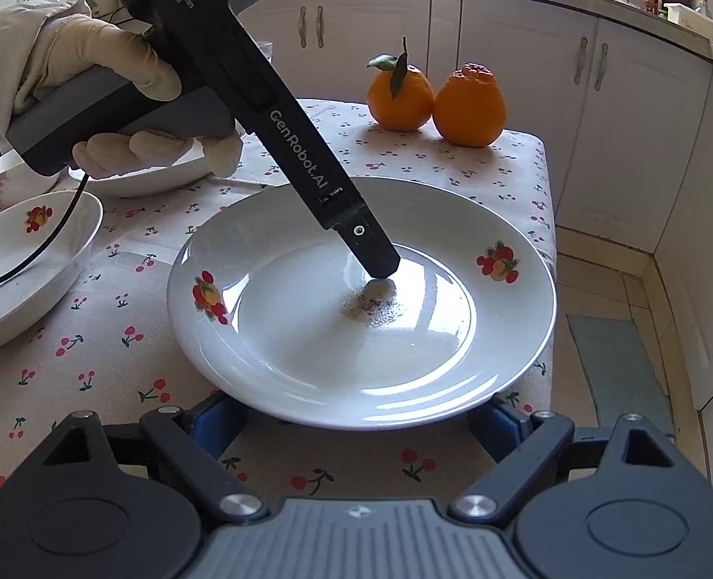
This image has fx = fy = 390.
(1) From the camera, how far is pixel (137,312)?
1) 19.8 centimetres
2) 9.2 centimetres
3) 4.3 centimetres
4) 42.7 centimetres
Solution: 1)
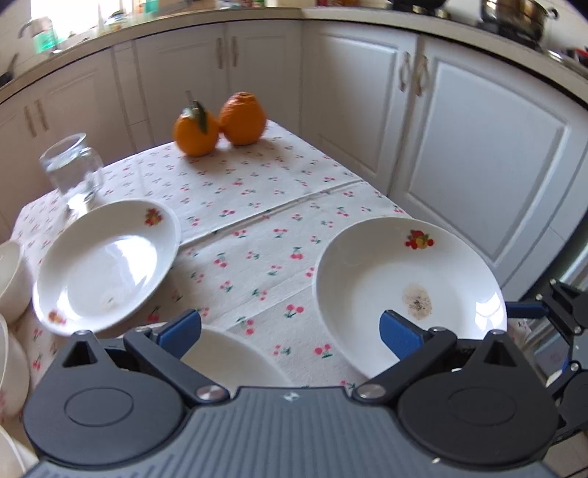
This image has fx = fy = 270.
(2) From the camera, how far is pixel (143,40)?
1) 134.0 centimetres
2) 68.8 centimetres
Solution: 2)
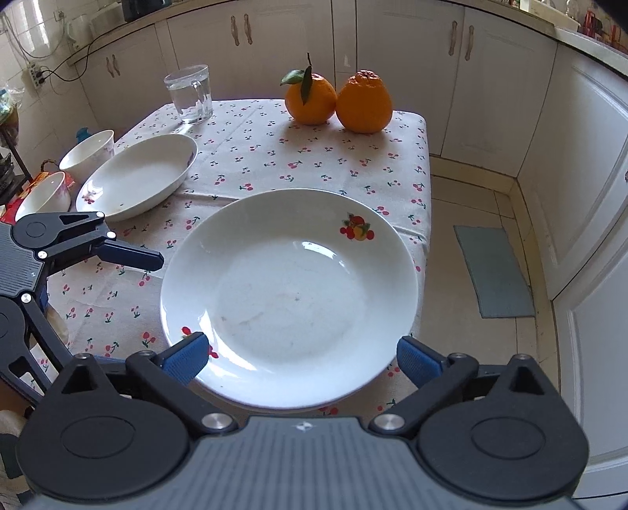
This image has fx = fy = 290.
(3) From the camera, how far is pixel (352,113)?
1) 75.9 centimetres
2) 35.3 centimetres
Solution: 2)
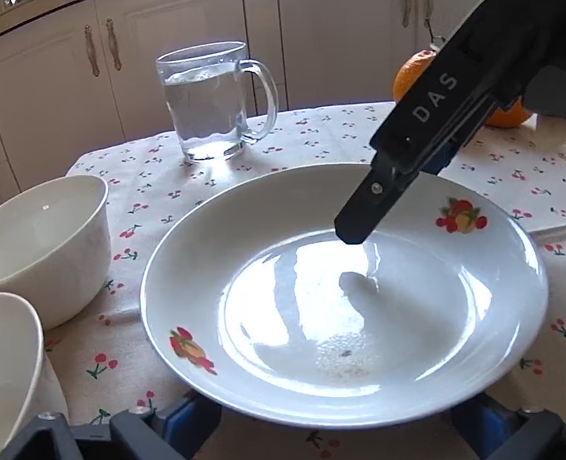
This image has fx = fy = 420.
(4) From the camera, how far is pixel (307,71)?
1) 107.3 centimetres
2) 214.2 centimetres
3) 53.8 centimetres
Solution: 1)
